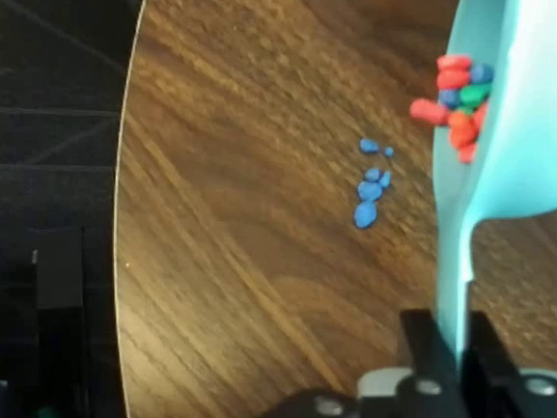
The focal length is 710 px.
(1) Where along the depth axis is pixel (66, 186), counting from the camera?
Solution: 126.6 cm
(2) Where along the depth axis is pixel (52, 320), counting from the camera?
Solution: 115.5 cm
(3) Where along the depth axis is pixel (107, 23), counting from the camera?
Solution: 135.1 cm
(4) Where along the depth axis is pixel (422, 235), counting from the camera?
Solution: 24.1 cm
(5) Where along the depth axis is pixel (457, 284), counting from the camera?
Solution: 14.8 cm
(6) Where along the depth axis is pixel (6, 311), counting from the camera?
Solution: 120.7 cm
